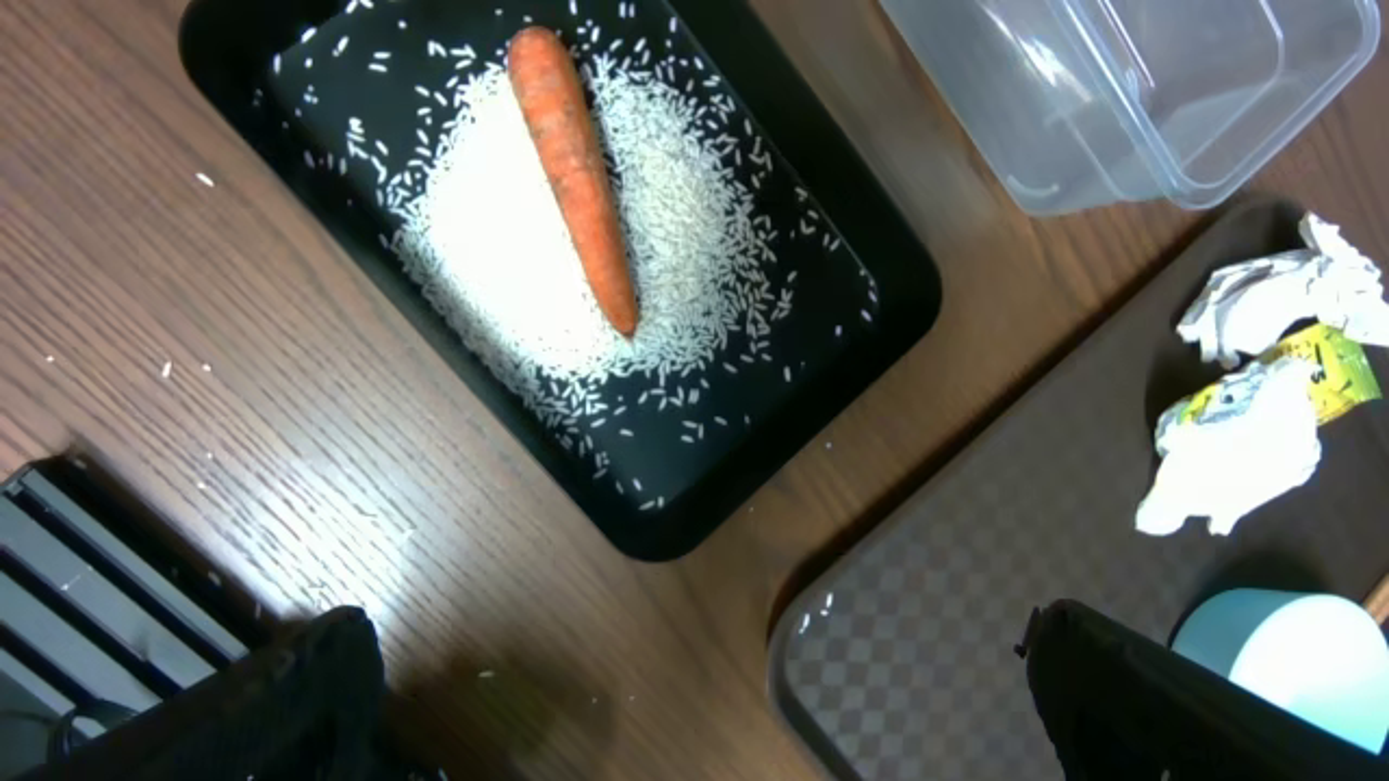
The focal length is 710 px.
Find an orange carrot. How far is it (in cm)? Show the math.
Position in the image: (548, 87)
Opposite edges: (555, 191), (605, 171)
Size in pixels = √((605 - 555)² + (191 - 171)²) = 54 px
True size ≈ 2.2 cm
Depth = focal length · true size / size in pixels = 710 · 2.2 / 54 = 28.9 cm
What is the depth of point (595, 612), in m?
0.325
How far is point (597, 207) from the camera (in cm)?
29.3
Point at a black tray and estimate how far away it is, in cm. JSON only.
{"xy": [871, 274], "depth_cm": 34.4}
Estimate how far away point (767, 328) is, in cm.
33.4
